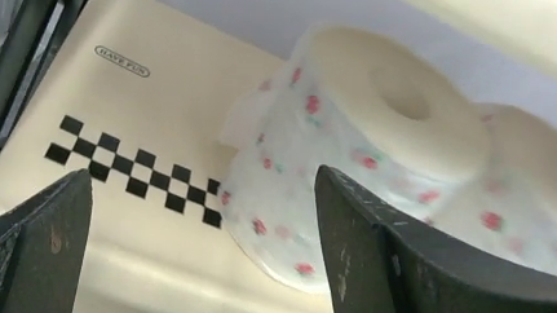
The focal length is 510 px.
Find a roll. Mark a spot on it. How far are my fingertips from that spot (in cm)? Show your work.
Where the fingertips would meet: at (203, 182), depth: about 14.9 cm
Roll: at (361, 106), depth: about 23.5 cm
Forward = object depth - fingertip depth = 23.5 - 14.9 = 8.6 cm
Right of the fingertips: about 7.2 cm
Down from the fingertips: about -2.4 cm
Distance = sqrt(forward^2 + right^2 + down^2) = sqrt(8.6^2 + 7.2^2 + (-2.4)^2) = 11.5 cm
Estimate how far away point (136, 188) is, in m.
0.294
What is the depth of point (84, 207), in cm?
14.4
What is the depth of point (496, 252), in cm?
26.8
